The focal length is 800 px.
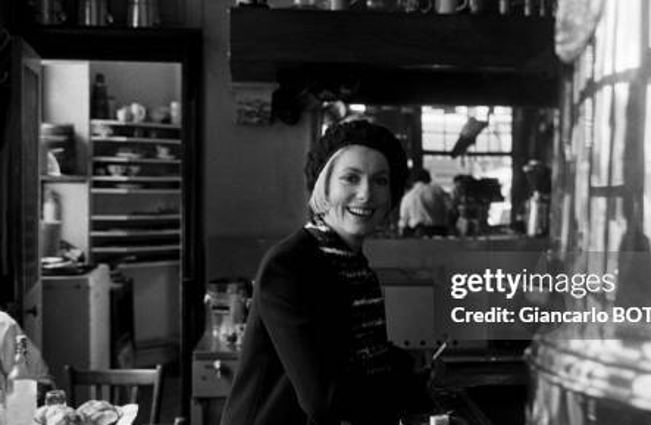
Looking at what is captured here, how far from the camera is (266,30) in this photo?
7.98 feet

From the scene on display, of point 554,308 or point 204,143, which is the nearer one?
point 554,308

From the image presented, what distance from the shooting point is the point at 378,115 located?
3323mm

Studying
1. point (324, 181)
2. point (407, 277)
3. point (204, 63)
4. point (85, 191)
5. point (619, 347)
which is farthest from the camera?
point (85, 191)

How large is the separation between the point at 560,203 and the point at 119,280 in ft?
14.0

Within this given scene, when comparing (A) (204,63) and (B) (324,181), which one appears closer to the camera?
(B) (324,181)

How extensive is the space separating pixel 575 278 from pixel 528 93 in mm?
3032

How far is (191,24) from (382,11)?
3.25 ft

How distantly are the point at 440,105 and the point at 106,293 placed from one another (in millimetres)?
1879

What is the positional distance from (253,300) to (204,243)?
7.17 ft

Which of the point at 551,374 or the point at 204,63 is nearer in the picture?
the point at 551,374

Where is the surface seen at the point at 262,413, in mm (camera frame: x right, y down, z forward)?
(-89, 286, 1145)

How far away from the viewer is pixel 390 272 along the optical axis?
2862 millimetres

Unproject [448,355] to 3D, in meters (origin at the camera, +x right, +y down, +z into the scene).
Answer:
(0.36, 0.42, 2.33)

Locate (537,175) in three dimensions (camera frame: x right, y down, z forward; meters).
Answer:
(0.87, -0.15, 3.27)

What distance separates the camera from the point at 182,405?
10.1 ft

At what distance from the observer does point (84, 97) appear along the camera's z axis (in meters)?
4.73

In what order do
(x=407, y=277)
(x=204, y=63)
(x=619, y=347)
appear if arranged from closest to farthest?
1. (x=619, y=347)
2. (x=407, y=277)
3. (x=204, y=63)

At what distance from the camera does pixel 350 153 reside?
1.19 m

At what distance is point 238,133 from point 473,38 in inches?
46.7

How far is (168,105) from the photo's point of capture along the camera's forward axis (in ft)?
16.6

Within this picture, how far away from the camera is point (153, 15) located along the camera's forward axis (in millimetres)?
3203

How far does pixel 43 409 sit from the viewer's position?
1768 millimetres
